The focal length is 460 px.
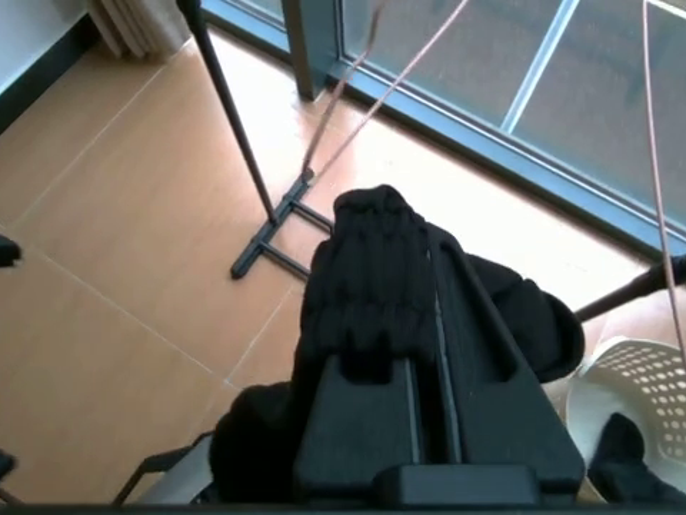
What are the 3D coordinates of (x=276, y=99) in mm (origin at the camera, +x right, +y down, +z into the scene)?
(-208, -504, 1498)

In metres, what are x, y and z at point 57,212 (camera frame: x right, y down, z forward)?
(-0.843, -0.134, 1.431)

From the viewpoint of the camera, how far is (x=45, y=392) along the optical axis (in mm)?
1264

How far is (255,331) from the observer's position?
1.304 meters

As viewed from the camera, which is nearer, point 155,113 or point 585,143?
point 585,143

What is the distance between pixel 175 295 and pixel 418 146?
83.5cm

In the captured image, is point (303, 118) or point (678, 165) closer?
point (678, 165)

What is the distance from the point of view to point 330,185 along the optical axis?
1407 millimetres

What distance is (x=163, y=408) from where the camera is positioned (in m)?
1.245

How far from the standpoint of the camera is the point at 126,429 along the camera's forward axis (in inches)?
48.38

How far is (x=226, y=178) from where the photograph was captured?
1.447 m

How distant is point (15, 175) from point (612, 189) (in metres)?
1.761

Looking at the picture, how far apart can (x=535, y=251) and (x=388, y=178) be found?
1.580ft

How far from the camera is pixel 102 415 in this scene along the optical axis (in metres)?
1.243

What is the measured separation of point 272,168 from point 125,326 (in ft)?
2.016

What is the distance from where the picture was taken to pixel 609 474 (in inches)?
39.39

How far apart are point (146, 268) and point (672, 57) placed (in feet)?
4.513

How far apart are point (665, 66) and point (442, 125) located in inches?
23.21

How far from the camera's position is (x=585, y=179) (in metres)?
1.274

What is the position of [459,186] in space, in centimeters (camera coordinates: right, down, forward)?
(35.0, -21.2, 137.2)

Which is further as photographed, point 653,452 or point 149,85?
point 149,85
